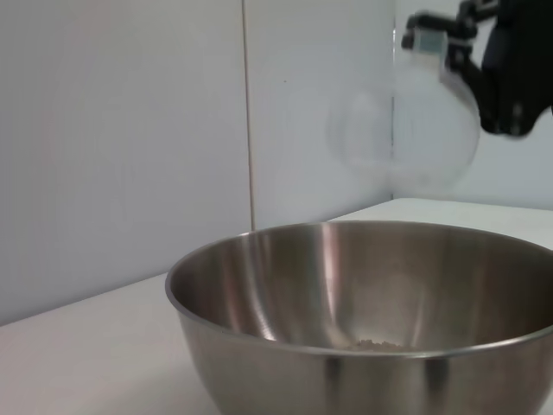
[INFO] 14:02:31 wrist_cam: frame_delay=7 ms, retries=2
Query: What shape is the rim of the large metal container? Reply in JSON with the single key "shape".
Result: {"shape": "round"}
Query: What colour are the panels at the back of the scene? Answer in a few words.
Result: White or pale grey
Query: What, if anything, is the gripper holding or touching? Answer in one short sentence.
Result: The gripper is holding a clear, see-through container.
Query: which of pixel x=431, y=233 and pixel x=524, y=244 does the camera see from farther away
Result: pixel x=431, y=233
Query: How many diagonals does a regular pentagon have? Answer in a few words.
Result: Five diagonals
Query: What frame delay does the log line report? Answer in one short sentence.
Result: The log line reports a frame delay of 7 ms.
